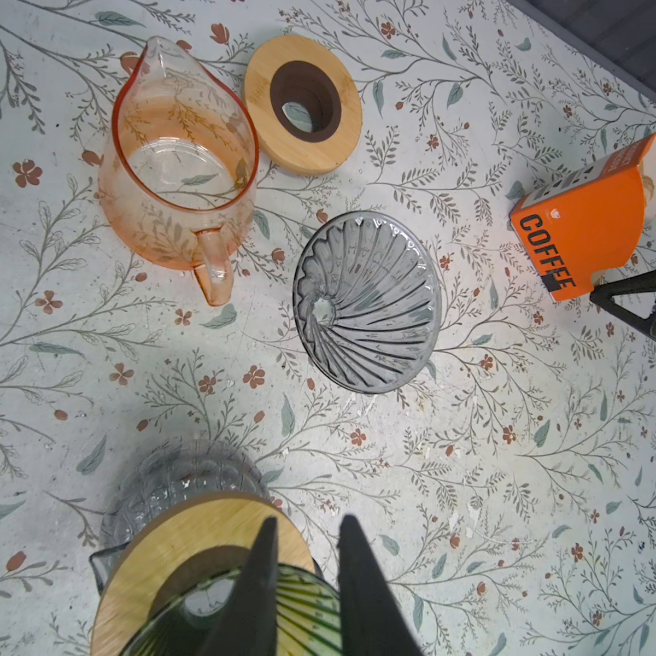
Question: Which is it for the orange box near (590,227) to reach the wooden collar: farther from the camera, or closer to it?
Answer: closer

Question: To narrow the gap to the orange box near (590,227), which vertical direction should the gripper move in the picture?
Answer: up

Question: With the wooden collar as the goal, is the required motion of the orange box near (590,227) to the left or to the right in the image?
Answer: left

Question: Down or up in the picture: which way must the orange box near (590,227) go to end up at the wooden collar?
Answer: down

